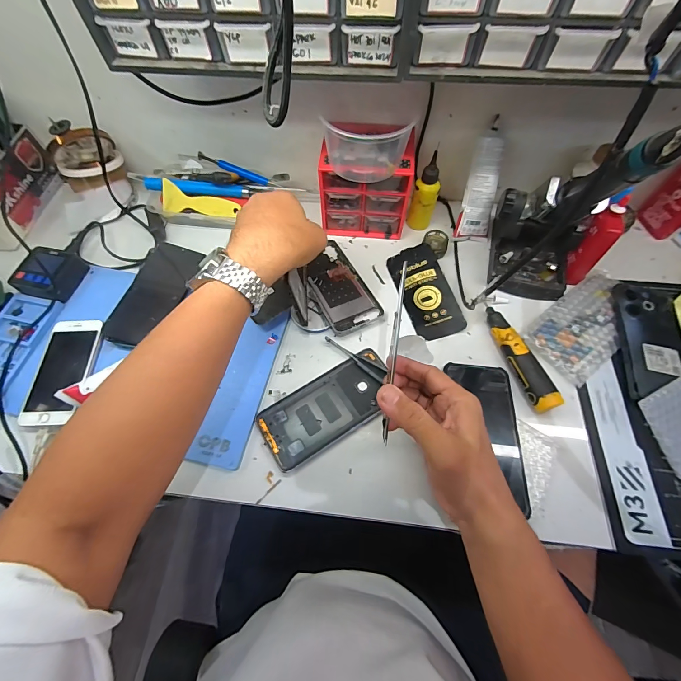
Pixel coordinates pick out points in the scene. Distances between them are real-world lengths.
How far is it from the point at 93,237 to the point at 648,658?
1.54 m

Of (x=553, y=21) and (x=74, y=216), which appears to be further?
(x=74, y=216)

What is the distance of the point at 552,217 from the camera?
403 millimetres

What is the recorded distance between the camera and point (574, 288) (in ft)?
1.56

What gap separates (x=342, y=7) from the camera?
0.889 feet

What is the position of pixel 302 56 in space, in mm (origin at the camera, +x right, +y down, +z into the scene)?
(-36, -264, 304)

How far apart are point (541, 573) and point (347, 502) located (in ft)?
0.59

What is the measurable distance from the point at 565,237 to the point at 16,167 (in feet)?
2.65

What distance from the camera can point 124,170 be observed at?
0.54 metres

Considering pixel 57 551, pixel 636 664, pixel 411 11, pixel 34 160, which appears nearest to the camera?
pixel 57 551

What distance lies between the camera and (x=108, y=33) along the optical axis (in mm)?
302

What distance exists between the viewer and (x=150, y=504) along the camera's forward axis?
26.0 cm

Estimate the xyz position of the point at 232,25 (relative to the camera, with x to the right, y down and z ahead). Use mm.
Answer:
(-95, -277, 287)

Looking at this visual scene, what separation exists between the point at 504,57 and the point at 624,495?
0.45m

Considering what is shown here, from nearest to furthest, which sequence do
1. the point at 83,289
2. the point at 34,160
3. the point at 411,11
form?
the point at 411,11, the point at 83,289, the point at 34,160

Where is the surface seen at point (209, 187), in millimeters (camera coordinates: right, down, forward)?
(-203, -236, 512)

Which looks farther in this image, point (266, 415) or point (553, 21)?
point (266, 415)

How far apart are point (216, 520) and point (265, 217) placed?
0.95 metres

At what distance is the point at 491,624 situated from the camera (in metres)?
0.30

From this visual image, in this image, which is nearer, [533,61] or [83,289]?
[533,61]

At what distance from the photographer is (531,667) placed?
269 millimetres

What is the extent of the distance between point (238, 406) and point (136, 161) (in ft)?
1.48

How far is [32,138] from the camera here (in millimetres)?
524
